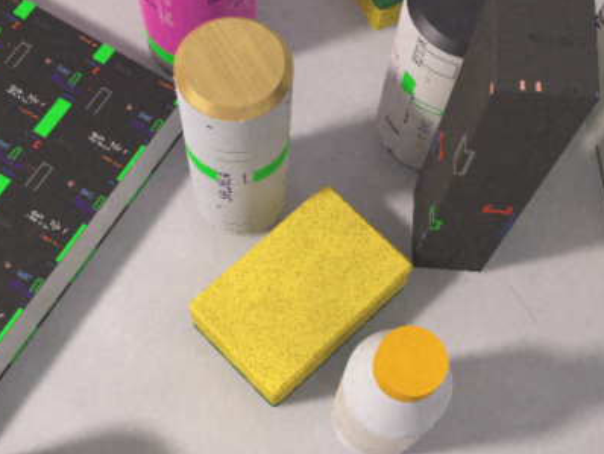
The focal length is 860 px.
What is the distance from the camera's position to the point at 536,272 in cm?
49.5

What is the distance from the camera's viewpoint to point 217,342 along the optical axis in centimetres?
44.7

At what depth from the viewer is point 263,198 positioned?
455 mm

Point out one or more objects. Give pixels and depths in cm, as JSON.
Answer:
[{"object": "bottle", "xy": [392, 392], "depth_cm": 34.8}, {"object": "sponge", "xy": [299, 295], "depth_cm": 44.7}]

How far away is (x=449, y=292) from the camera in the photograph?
1.600 feet

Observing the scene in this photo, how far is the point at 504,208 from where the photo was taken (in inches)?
16.34
